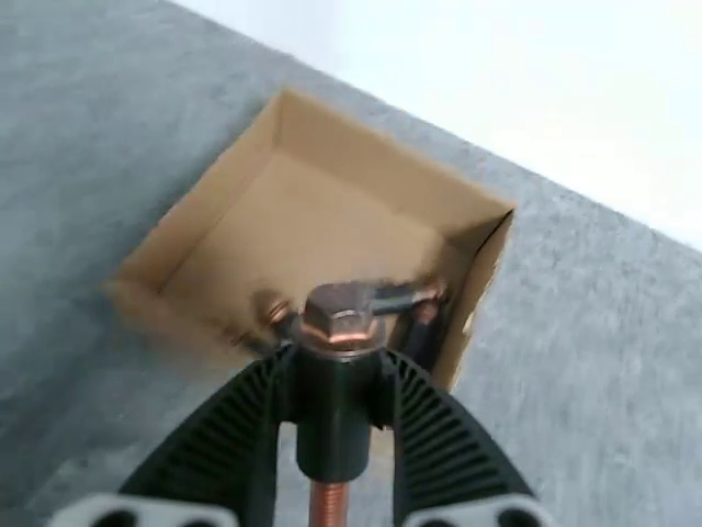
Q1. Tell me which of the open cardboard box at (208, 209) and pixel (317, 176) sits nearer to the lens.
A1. The open cardboard box at (208, 209)

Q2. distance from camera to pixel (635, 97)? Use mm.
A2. 306 mm

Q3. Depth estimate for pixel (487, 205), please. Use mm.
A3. 290 mm

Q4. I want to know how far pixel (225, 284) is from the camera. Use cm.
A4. 27.7 cm

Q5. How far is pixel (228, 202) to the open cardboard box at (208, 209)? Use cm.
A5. 2.2 cm

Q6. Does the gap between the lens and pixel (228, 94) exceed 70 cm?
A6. No

